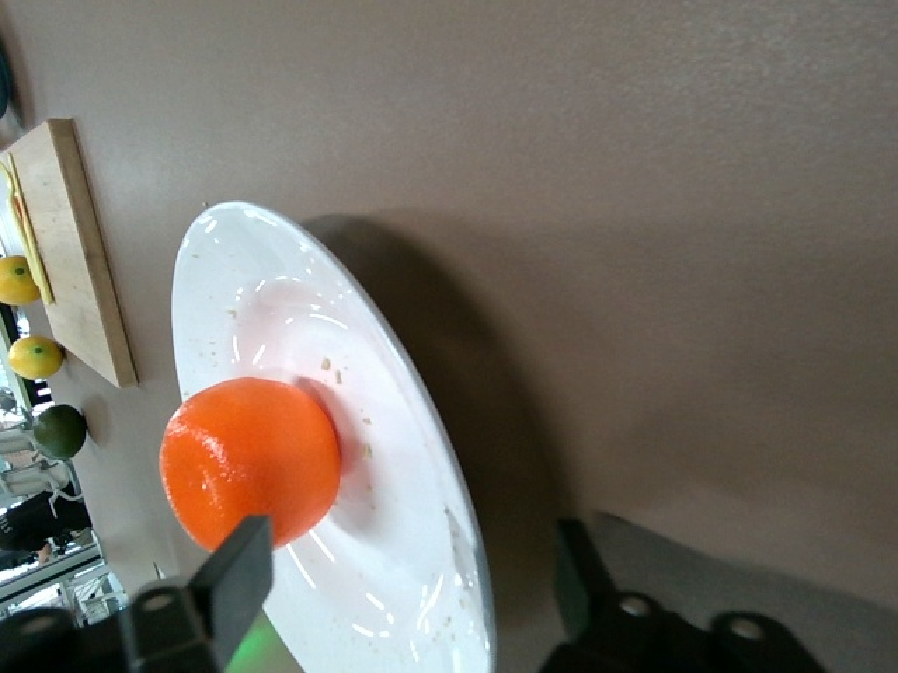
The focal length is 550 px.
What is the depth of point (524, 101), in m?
0.13
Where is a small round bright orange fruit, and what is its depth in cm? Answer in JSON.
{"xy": [250, 447], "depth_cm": 19.5}
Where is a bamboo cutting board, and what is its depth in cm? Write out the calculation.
Pixel: (86, 318)
Endpoints: (37, 127), (98, 372)
Apparent size = √((98 - 37)² + (372 - 127)²) = 252 px
Real size ≈ 23.3 cm
Distance from the camera = focal length · real size / apparent size = 550 · 23.3 / 252 = 50.9 cm
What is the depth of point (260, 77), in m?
0.21
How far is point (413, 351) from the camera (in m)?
0.19
